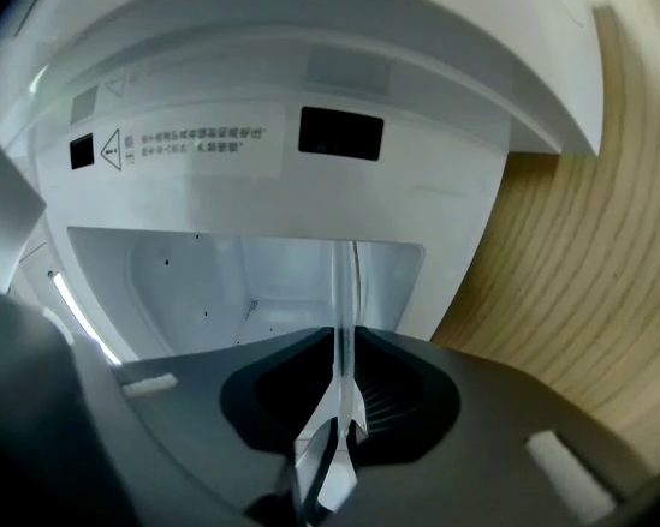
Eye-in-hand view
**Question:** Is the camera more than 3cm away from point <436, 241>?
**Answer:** Yes

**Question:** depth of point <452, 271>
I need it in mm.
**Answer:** 63mm

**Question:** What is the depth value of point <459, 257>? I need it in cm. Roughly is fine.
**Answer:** 6cm

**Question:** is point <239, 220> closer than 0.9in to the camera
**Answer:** No

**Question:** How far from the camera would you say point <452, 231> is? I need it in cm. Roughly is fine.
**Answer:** 5cm

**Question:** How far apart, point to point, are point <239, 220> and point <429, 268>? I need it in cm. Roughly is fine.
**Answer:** 7cm

